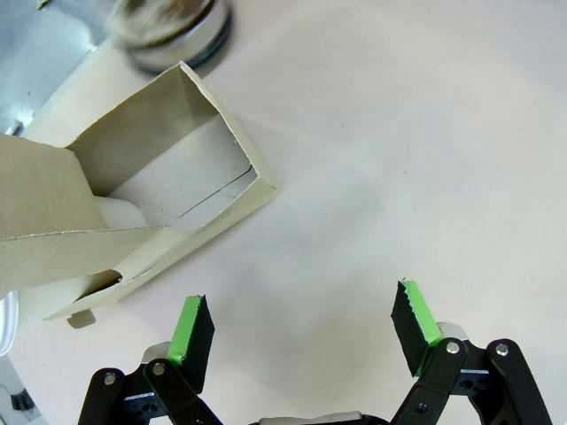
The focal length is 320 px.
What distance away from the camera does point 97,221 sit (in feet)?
0.525

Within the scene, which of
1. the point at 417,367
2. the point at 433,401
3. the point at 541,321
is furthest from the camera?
the point at 541,321

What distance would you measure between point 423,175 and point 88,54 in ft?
1.202

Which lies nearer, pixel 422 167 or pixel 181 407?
pixel 181 407

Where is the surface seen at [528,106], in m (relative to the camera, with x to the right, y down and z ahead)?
(0.220, -0.099, 0.217)

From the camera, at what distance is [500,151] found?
22.1 cm

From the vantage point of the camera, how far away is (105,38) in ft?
0.921

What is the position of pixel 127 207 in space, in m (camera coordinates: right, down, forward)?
(-0.130, -0.008, 0.246)

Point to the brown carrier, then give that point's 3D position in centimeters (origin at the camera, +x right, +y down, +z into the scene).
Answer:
[167, 168], at (-9.8, -4.1, 26.0)

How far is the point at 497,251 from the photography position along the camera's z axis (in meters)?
0.218

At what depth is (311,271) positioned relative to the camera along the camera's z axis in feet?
0.785

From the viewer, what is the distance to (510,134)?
0.720ft

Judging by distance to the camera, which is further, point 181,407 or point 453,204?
point 453,204

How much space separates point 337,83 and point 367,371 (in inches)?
9.12

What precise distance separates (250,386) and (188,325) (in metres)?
0.162

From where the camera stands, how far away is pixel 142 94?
0.554 feet

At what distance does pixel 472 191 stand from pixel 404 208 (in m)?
0.060

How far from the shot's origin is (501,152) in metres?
0.220
